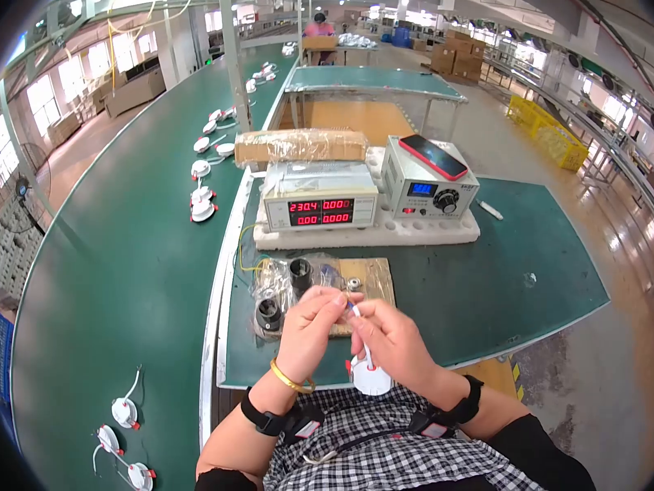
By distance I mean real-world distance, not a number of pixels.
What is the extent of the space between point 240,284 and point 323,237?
0.688 feet

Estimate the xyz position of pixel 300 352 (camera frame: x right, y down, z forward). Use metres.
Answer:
(-0.030, 0.116, 0.254)

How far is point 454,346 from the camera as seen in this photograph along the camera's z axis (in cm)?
41.7

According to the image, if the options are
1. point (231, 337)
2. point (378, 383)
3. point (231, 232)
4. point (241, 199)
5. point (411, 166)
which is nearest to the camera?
point (378, 383)

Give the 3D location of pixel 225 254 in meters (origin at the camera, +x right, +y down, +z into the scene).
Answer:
(-0.244, 0.022, 0.567)

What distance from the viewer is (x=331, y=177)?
48.7cm

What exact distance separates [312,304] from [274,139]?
1.288ft

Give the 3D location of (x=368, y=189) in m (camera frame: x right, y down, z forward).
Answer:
(0.078, -0.106, 0.465)

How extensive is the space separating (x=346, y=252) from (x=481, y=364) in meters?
1.090

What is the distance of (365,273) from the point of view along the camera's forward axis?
51.1cm

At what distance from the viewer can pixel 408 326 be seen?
0.250 metres

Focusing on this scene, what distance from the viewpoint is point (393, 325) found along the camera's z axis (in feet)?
0.838

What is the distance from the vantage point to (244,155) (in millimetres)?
517

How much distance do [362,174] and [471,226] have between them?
0.313 m

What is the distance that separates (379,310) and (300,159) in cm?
37.9

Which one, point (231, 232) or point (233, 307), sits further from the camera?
point (231, 232)

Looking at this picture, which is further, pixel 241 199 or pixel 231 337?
pixel 241 199

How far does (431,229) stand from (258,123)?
0.893 metres

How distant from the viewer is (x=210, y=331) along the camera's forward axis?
1.517ft

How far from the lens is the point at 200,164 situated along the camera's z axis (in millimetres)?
785

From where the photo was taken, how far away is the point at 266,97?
1231mm

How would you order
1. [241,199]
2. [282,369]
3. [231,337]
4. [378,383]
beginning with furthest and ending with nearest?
[241,199], [231,337], [378,383], [282,369]

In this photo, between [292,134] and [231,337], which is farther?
[292,134]
